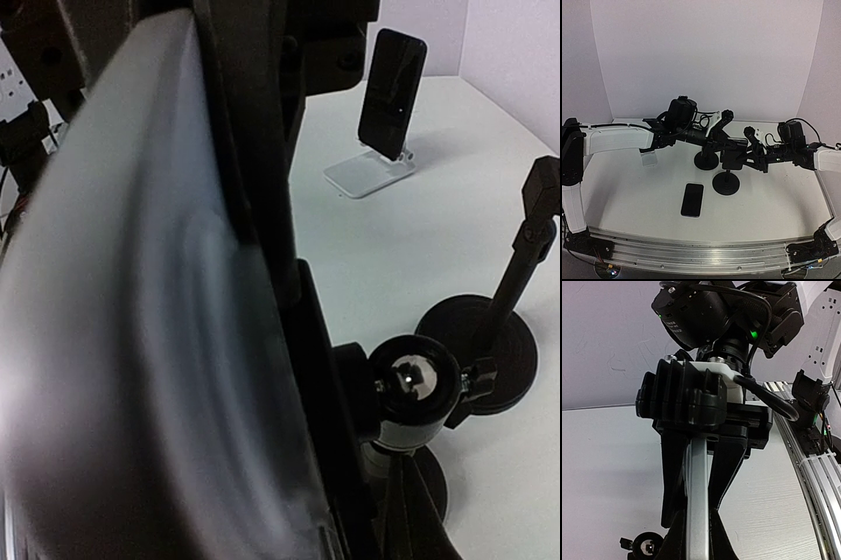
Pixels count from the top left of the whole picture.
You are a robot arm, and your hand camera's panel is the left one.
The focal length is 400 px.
[request] To get my fingers lined up with the white stand at (367, 175), which way and how far do I move sideways?
A: right by 6.8 cm
B: left by 6.8 cm
[reply] A: right by 6.8 cm
[request] how far till the fingertips are even with the white stand at (367, 175)
A: 9.9 cm
B: 91.1 cm
C: 43.5 cm
D: 20.8 cm
[reply] C: 43.5 cm
